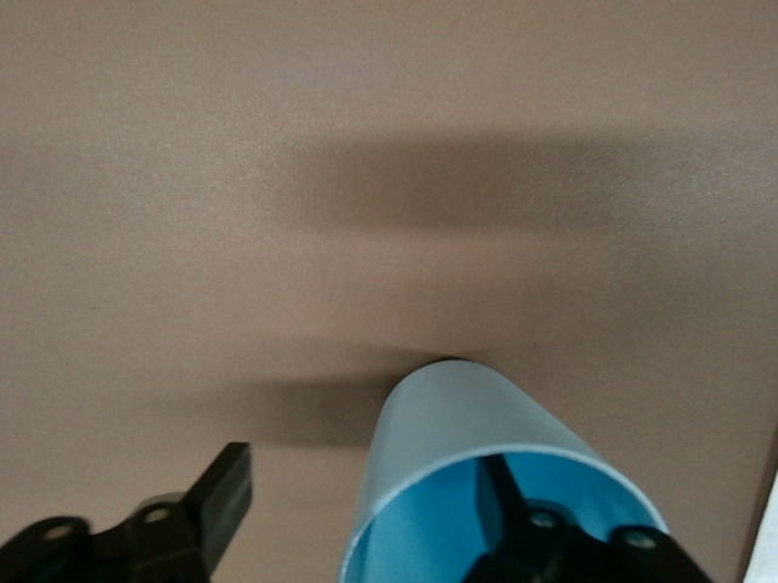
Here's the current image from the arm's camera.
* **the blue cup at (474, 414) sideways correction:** Right by 3 cm.
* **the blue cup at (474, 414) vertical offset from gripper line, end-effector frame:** Up by 3 cm.
